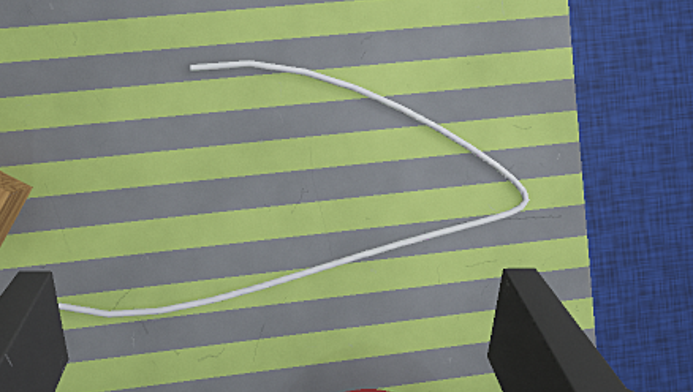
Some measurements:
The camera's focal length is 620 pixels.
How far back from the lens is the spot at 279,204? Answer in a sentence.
The photo places the spot at 279,204 at a depth of 36.9 cm.
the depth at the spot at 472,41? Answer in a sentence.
The camera is separated from the spot at 472,41 by 38.2 cm.
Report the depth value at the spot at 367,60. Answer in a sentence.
The spot at 367,60 has a depth from the camera of 37.1 cm.
